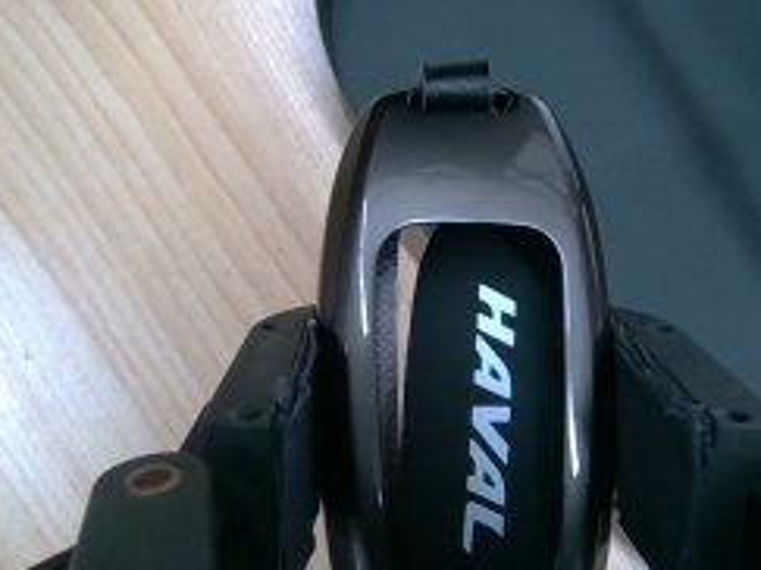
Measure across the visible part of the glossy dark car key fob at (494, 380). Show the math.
Real size: about 3.4 cm
Opposite edges: (324, 380), (602, 380)
Size in the image = 602 - 324 = 278 px
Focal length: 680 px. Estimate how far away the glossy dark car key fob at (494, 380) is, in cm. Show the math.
Distance from the camera = focal length * real size / size in the image = 680 * 3.4 / 278 = 8.3 cm
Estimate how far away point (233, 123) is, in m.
0.223
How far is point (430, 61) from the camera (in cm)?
22.2
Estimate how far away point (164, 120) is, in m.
0.224
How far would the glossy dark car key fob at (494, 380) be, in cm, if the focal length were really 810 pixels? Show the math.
Distance from the camera = focal length * real size / size in the image = 810 * 3.4 / 278 = 9.9 cm
